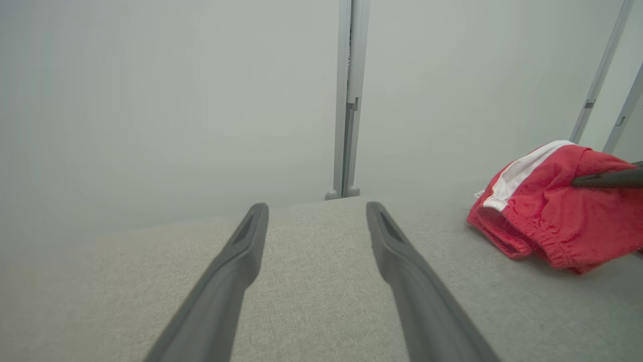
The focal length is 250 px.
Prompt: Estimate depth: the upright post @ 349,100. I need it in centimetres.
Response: 65.7cm

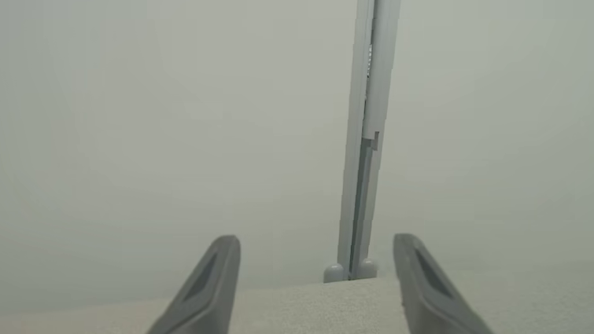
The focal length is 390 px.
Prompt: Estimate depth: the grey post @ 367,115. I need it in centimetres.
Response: 70.9cm

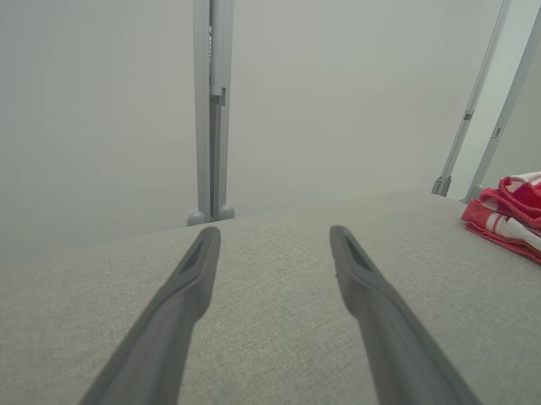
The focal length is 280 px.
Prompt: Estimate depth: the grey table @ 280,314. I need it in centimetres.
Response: 19.9cm

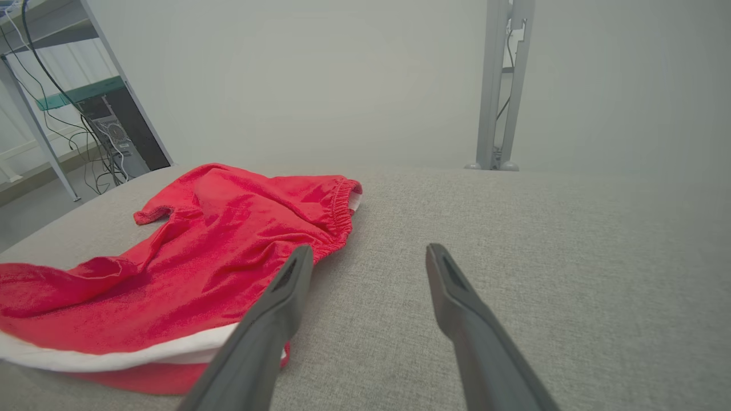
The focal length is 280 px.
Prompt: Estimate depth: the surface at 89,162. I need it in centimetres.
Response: 152.4cm

